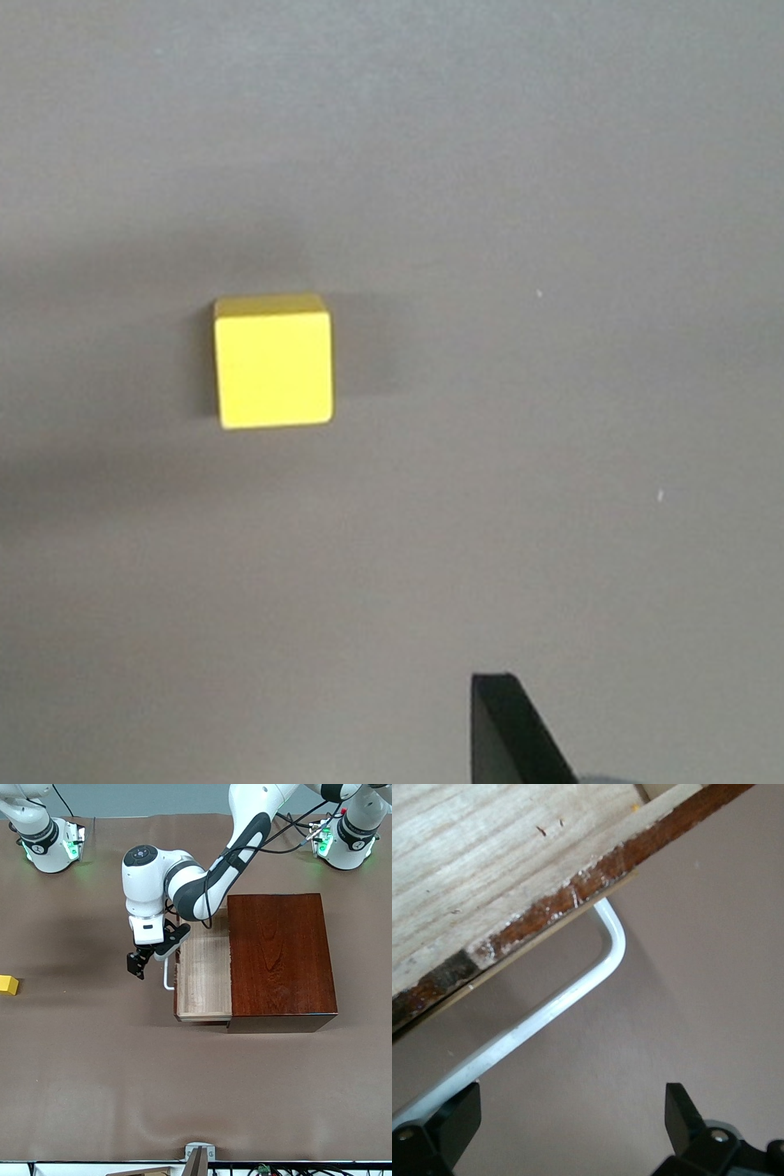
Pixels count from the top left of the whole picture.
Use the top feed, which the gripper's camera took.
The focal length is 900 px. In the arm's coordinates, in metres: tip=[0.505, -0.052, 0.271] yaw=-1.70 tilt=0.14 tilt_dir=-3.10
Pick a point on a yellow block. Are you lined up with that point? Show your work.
Yellow block: at (273, 364)
Going straight down, the gripper lands at: (224, 367)
Error right in the picture ≈ 0.022 m
Error up in the picture ≈ 0.001 m
Picture right, in the arm's axes = (cos(yaw), sin(yaw)) = (cos(-1.70), sin(-1.70)) = (-0.129, -0.992)
Picture up, in the arm's axes = (-sin(yaw), cos(yaw)) = (0.992, -0.129)
Move = error right * picture right + error up * picture up = 0.022 * (-0.129, -0.992) + 0.001 * (0.992, -0.129) = (-0.002, -0.022) m
Target = tip + move = (0.505, -0.052) + (-0.002, -0.022) = (0.503, -0.074) m
Length of the move = sqrt((-0.002)^2 + (-0.022)^2) = 0.022 m
Lined up (within 0.02 m)? 0.022 >= 0.02, so no
